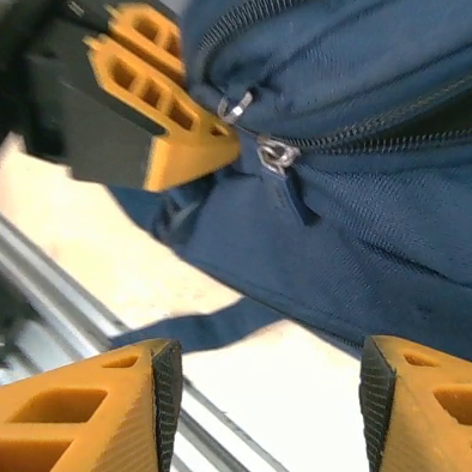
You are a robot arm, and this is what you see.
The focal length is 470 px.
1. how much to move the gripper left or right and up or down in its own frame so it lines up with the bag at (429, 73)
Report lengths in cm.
Right 3.8 cm and up 4.6 cm.
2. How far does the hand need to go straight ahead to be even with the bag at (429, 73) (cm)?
4.8 cm.
